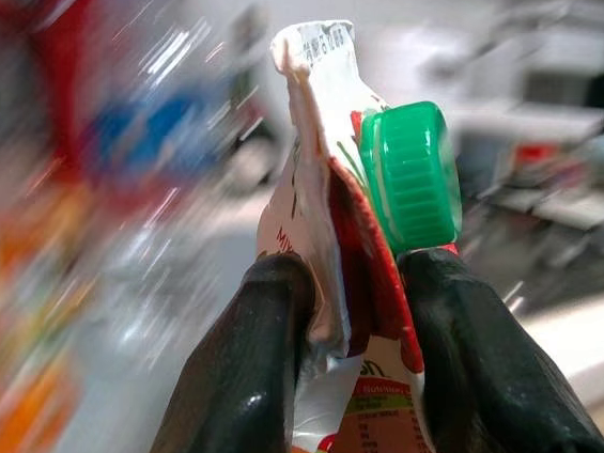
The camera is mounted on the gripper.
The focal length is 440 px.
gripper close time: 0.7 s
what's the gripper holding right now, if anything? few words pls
a crumpled carton
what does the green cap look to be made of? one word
Plastic
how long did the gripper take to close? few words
0.7 s
What's the camera depth reading for the green cap seen at column 413, row 174? Roughly is fine.
About 74mm.
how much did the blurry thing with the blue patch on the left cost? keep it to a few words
can't tell from the photo
